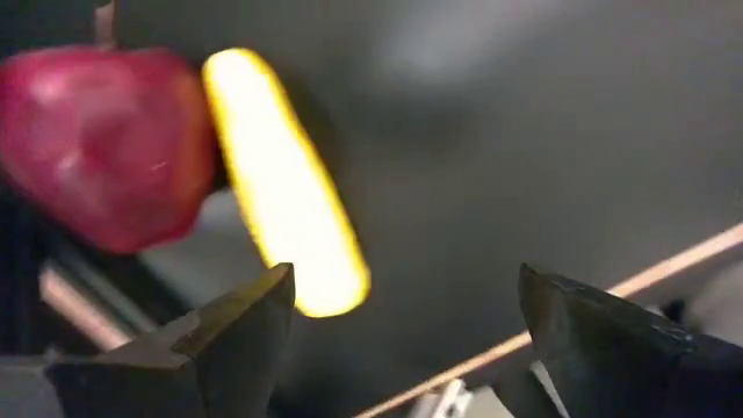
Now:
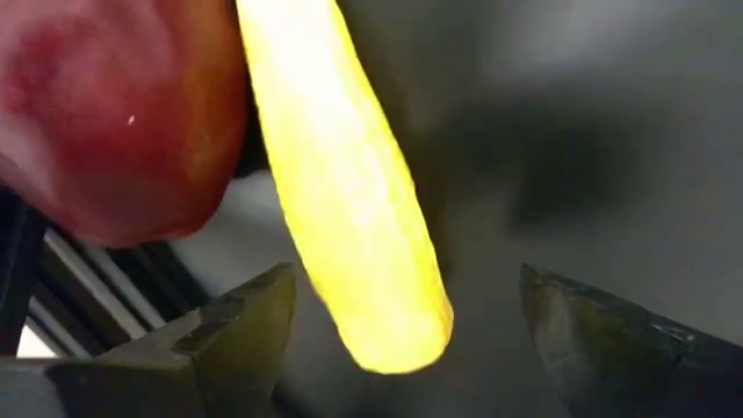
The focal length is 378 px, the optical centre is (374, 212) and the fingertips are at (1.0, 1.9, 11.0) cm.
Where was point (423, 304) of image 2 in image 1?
[349, 269]
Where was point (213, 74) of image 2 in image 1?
[195, 131]
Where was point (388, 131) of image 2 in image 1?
[318, 159]
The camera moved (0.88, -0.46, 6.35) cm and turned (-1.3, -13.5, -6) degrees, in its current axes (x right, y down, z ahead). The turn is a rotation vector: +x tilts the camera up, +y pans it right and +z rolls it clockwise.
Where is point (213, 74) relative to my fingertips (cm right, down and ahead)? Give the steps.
Match in image 1: (195, 131)
Lens distortion: small
Corrected for the turn = (195, 131) rotated by (1.3, 13.5, 6) degrees = (303, 116)
Shift in x = 303 - 213 = 90 px
Pixels from centre = 303 - 374 = -71 px
Depth = (focal length × move right - pixels from centre × move ahead) / shift = (378 × 0.88 - (-71) × 6.35) / 90 = (332.64 - (-450.85)) / 90 = 783.49 / 90 = 8.7 cm
Right of the camera = (x - centre x) × depth / focal length = (213 - 374) × 8.7 / 378 = -3.7 cm
Down from the camera = (y - centre y) × depth / focal length = (74 - 212) × 8.7 / 378 = -3.2 cm
From the fingertips = (right, down, depth) - fingertips = (-3.7, -3.2, 8.7) - (1.0, 1.9, 11.0) = (-4.7, -5.1, -2.3) cm
Would closing now pinch that exact spot? no
